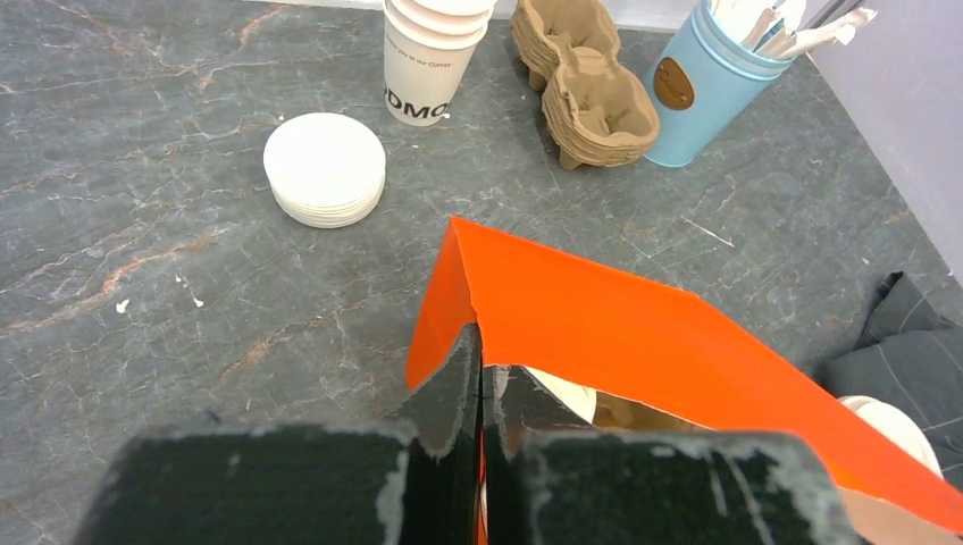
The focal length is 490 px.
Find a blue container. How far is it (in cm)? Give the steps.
Location: (706, 78)
Edge pixels: (650, 160), (736, 43)
Apparent span = sqrt((736 - 650)^2 + (160 - 43)^2) = 145 px
Actual span ≈ 15.0 cm
Distance from the camera = focal length * actual span / apparent span = 490 * 15.0 / 145 = 50.7 cm
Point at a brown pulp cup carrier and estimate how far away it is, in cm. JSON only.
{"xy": [596, 102], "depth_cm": 52.2}
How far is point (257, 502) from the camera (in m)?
0.03
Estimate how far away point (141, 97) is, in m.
0.41
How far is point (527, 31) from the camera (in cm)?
49.9
